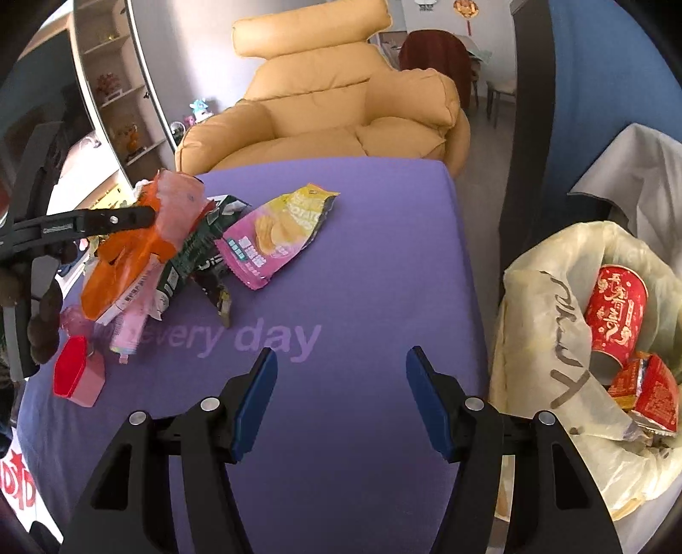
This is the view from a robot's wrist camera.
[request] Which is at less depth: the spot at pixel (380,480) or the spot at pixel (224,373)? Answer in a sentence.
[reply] The spot at pixel (380,480) is closer to the camera.
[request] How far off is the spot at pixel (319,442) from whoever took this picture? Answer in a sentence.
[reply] The camera is 0.12 m from the spot at pixel (319,442).
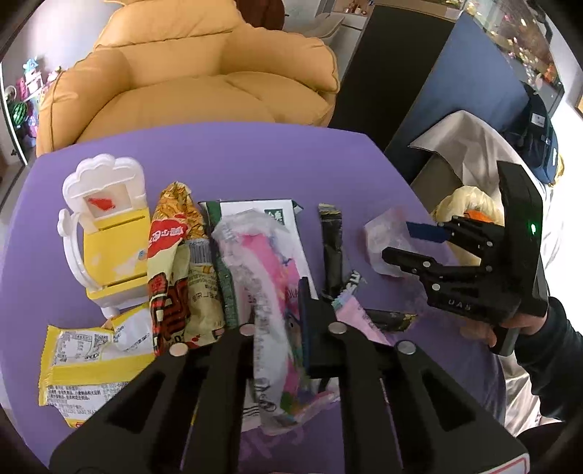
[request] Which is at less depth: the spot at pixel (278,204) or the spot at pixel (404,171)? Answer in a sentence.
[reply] The spot at pixel (278,204) is closer to the camera.
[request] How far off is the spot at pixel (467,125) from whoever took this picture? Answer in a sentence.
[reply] The camera is 0.42 m from the spot at pixel (467,125).
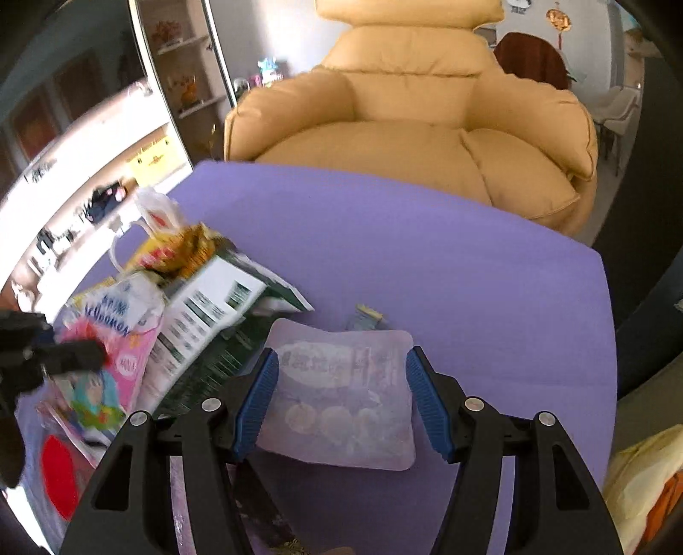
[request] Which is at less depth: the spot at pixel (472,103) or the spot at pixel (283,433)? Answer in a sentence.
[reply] The spot at pixel (283,433) is closer to the camera.
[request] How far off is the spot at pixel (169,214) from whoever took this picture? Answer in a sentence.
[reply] The camera is 0.16 m from the spot at pixel (169,214).
